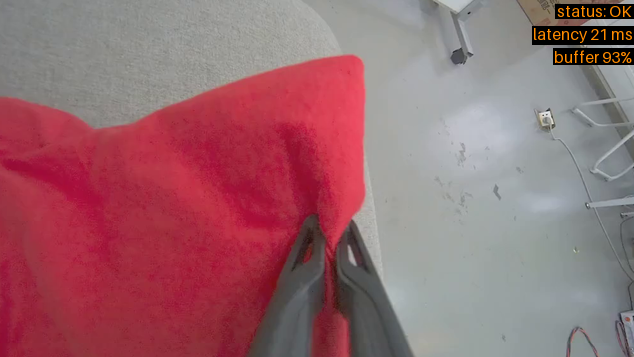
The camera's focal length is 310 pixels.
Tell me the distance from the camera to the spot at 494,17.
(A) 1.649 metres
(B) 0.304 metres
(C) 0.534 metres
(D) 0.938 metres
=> (A) 1.649 metres
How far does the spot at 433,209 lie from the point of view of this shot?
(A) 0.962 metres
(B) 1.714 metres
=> (A) 0.962 metres
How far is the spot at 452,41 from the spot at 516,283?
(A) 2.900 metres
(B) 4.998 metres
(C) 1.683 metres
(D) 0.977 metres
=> (D) 0.977 metres
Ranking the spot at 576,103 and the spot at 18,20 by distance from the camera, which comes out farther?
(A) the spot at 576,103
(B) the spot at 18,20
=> (A) the spot at 576,103
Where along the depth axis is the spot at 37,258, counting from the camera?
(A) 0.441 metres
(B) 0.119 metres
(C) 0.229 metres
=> (B) 0.119 metres
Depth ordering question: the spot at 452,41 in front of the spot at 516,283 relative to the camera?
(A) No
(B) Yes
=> (A) No
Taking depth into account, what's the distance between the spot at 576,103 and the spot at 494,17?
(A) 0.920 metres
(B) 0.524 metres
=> (A) 0.920 metres
